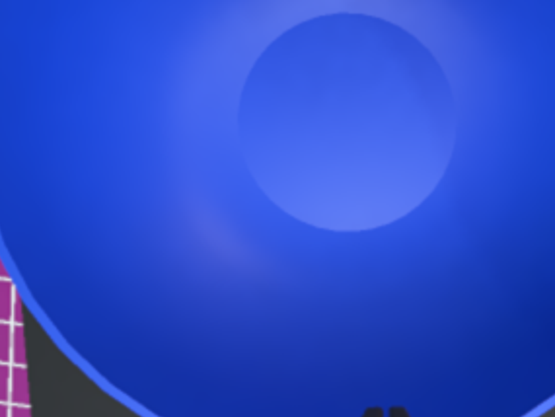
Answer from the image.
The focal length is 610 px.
Prompt: If you measured straight from the point at (361,332) to the bowl near (337,98) with a ruler, what would you get?
a. 5.9 cm b. 4.1 cm c. 2.8 cm d. 8.5 cm
Response: d. 8.5 cm

Prompt: Please tell me the depth of the bowl near (337,98) as seen from the camera.
a. 21.8 cm b. 37.0 cm
Response: a. 21.8 cm

Prompt: Between the point at (213,156) and the point at (417,139), what's the distance?
a. 13.7 cm b. 4.0 cm c. 7.4 cm
Response: c. 7.4 cm

Prompt: camera to the point at (213,156) distance pls
a. 48.8 cm b. 105.1 cm c. 22.7 cm
Response: c. 22.7 cm

